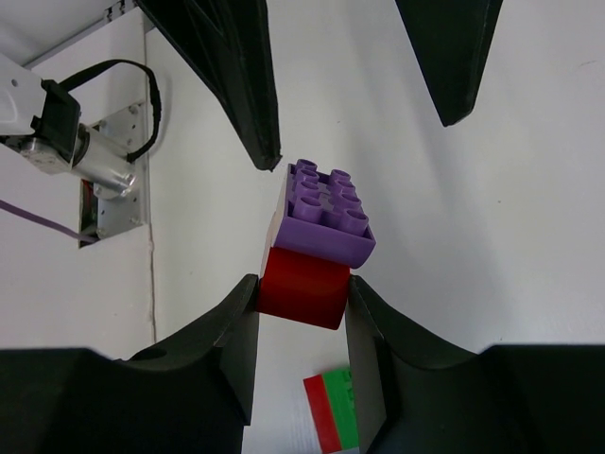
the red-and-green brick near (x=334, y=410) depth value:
322 mm
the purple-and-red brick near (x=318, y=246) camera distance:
123 mm
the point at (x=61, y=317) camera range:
511 mm
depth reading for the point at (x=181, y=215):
481 mm
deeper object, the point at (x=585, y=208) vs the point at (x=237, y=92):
the point at (x=585, y=208)
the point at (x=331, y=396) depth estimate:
325 mm
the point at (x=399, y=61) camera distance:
415 mm
